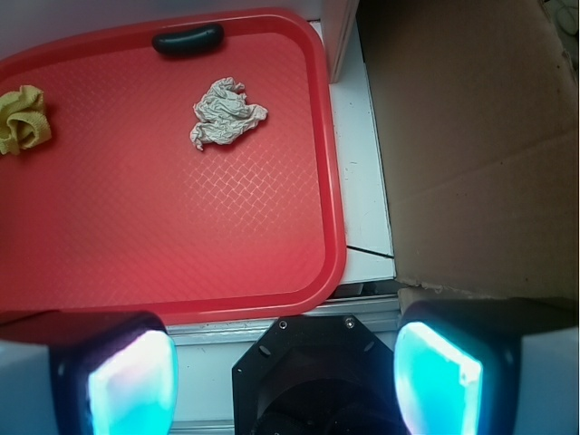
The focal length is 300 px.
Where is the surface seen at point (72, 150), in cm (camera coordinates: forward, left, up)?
(35.5, 25.0, 8.8)

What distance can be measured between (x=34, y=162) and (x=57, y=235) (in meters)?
0.100

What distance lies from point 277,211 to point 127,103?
8.97 inches

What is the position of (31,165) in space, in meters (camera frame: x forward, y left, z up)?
(0.356, 0.310, 0.072)

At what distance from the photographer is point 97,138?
355mm

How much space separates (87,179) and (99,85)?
121 millimetres

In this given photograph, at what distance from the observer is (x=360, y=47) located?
1.178ft

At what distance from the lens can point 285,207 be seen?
0.343 m

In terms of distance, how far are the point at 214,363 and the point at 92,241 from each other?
0.203 metres

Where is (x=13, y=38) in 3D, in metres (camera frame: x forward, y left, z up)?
(0.319, 0.322, 0.225)

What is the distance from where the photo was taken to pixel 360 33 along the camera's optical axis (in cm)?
35.9

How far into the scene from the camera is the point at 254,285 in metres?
0.338

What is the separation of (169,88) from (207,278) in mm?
234

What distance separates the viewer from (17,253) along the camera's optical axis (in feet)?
1.146

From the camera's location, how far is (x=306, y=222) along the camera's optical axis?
1.123 feet

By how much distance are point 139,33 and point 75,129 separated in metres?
0.141

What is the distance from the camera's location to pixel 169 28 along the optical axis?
34.1cm

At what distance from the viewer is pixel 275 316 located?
322 millimetres
